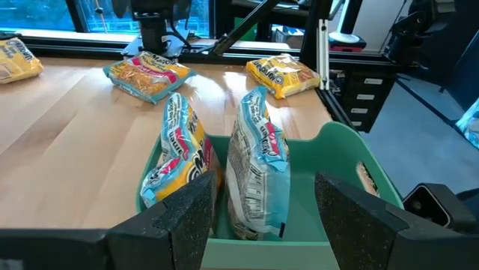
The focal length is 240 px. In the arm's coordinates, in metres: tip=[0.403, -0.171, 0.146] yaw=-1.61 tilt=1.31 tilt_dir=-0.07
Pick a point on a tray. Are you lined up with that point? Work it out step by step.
Tray: at (329, 142)
Spot straight below the gripper: below the picture
Offset right in the picture ≈ 0.100 m
Offset up in the picture ≈ 0.147 m
Picture right, in the arm's axes = (cos(yaw), sin(yaw)) = (cos(-1.61), sin(-1.61)) = (-0.039, -0.999)
Picture up, in the arm's axes = (-sin(yaw), cos(yaw)) = (0.999, -0.039)
Move = offset right × picture right + offset up × picture up = 0.100 × (-0.039, -0.999) + 0.147 × (0.999, -0.039) = (0.143, -0.106) m
New position = tip + move = (0.403, -0.171) + (0.143, -0.106) = (0.546, -0.277) m
Distance to move = √(0.143² + (-0.106)²) = 0.178 m
Lined up (within 0.02 m)? 0.178 ≥ 0.02, so no
